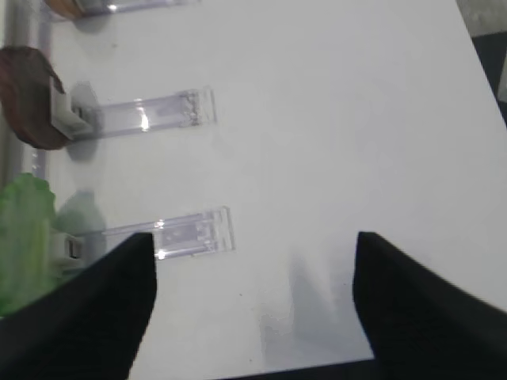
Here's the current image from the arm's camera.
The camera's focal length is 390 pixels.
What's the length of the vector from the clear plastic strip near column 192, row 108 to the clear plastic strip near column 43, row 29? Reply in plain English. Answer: It's about 0.195 m.
